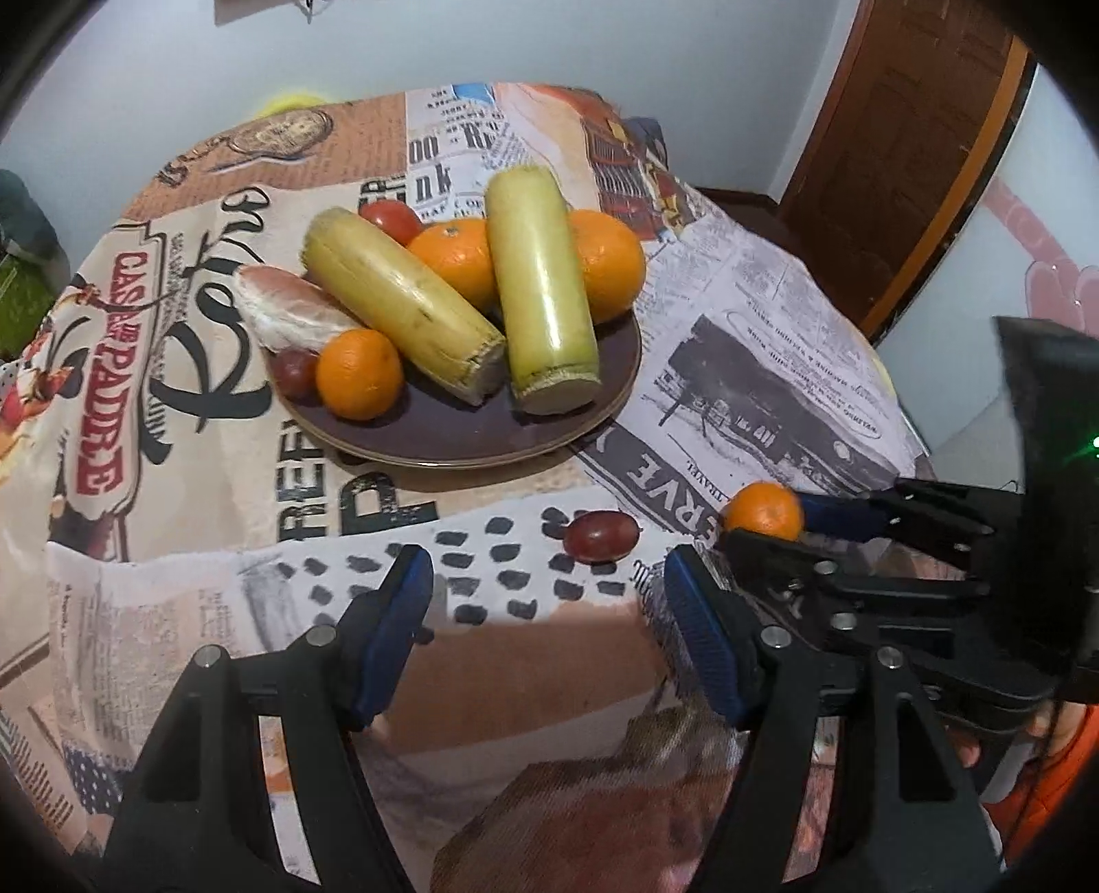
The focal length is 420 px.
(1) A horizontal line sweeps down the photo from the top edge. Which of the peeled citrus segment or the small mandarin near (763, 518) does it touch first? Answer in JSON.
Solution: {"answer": "the peeled citrus segment"}
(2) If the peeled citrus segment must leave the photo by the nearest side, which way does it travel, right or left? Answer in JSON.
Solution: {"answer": "left"}
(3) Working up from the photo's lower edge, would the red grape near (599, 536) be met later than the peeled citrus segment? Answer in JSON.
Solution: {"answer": "no"}
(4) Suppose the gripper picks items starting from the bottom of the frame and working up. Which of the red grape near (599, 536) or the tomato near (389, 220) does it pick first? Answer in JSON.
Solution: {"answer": "the red grape"}
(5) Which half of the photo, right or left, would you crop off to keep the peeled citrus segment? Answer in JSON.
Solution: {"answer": "right"}
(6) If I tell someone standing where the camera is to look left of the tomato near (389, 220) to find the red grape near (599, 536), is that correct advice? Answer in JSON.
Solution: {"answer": "no"}
